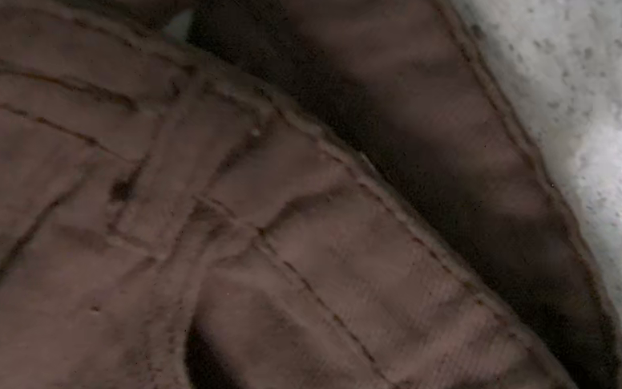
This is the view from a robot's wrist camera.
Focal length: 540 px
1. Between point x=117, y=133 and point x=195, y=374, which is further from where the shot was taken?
point x=195, y=374
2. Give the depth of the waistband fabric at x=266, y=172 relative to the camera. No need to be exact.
113 mm
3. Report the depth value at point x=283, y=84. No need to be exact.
114 mm
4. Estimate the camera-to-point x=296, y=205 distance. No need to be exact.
114 mm
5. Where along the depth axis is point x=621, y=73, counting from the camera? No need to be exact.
95 mm
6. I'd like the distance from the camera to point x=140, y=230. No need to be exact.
125 mm
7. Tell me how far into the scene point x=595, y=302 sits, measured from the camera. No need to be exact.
108 mm
